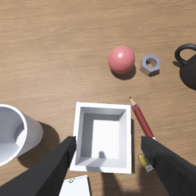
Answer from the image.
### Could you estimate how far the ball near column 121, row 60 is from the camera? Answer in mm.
approximately 245 mm

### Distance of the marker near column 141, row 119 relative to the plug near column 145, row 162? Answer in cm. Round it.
approximately 8 cm

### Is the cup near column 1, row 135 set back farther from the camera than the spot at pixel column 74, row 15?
no

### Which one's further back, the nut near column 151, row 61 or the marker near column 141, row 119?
the nut

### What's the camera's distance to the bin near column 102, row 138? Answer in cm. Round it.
approximately 25 cm

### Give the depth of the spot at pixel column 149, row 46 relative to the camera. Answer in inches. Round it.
approximately 12 in

